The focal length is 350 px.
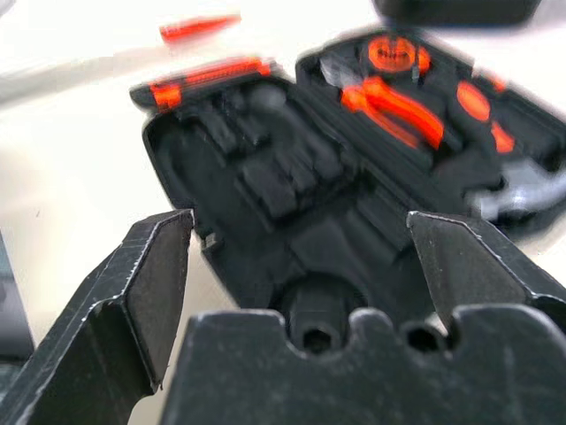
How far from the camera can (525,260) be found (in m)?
0.064

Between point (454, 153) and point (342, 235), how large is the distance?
112 millimetres

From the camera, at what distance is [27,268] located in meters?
0.242

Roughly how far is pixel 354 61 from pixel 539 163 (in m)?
0.180

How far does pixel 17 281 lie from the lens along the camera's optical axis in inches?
9.32

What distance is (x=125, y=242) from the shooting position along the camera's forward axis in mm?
71

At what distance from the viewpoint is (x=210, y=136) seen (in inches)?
11.53

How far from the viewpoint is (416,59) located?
1.061 ft

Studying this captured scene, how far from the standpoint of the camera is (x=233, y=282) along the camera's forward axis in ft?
0.682

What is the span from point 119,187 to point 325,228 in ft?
0.562

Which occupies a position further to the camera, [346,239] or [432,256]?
[346,239]

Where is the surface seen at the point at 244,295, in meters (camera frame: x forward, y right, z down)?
(0.203, -0.021, 0.048)

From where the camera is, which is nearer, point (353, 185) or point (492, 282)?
point (492, 282)

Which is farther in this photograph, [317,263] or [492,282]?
[317,263]

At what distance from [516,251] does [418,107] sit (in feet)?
0.804

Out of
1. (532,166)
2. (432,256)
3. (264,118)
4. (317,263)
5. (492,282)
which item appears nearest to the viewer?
(492,282)

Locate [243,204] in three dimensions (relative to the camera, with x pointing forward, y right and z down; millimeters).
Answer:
(254, -27, -5)

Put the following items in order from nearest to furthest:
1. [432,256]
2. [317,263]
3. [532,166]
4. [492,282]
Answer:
1. [492,282]
2. [432,256]
3. [317,263]
4. [532,166]

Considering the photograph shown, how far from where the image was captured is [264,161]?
272mm

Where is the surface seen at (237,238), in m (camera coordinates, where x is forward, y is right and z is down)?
(0.233, -0.029, 0.018)

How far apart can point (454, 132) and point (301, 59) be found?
0.514 feet

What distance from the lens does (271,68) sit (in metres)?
0.342
